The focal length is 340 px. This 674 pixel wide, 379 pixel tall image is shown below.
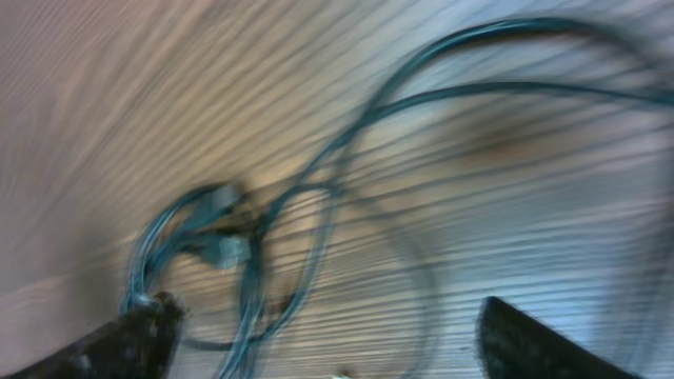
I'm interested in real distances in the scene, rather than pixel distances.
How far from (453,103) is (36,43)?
0.294 metres

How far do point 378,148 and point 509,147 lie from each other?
5.5cm

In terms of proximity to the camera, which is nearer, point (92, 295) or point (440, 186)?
point (440, 186)

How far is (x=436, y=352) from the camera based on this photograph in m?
0.174

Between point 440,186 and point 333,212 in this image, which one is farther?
point 333,212

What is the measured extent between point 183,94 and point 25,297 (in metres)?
0.326

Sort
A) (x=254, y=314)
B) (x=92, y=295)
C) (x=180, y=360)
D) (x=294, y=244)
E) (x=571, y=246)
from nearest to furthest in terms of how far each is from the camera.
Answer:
1. (x=571, y=246)
2. (x=294, y=244)
3. (x=254, y=314)
4. (x=180, y=360)
5. (x=92, y=295)

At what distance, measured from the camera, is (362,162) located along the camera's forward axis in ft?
0.543

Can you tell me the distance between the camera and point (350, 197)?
0.173 m

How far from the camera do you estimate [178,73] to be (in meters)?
0.199

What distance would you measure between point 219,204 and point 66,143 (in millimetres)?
152

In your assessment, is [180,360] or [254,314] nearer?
[254,314]

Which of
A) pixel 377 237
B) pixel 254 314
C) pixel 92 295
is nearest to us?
pixel 377 237

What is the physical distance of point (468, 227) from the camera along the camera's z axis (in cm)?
15.2

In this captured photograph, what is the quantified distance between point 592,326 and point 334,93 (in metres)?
0.151

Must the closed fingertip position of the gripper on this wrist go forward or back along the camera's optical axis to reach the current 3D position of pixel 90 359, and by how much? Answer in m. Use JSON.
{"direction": "back", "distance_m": 0.034}

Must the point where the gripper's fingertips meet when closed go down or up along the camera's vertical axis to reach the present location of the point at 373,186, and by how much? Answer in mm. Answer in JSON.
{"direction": "up", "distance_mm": 35}

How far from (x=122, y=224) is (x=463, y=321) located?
0.796ft

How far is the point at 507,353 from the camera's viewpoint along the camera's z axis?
82mm

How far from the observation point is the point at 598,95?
0.122 m

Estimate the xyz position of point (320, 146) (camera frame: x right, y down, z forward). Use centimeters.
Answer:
(-0.7, -2.1, 17.2)

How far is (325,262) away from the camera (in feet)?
0.617

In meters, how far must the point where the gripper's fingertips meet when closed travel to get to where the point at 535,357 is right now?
0.049

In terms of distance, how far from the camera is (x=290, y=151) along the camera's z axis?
0.180 metres

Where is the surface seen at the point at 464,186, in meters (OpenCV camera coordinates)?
(0.057, 0.000, 0.149)

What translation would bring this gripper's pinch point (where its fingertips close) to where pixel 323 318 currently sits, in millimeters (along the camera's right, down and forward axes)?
(-6, 41, 103)

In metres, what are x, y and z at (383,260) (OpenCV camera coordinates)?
(0.025, 0.037, 0.173)
